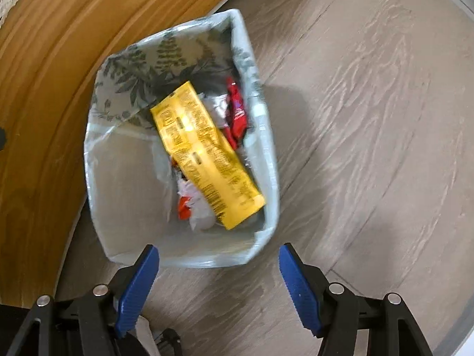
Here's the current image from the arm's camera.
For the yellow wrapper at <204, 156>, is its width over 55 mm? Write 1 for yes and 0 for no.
1
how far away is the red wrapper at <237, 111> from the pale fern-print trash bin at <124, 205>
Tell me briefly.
Roughly 223 mm in a straight line.
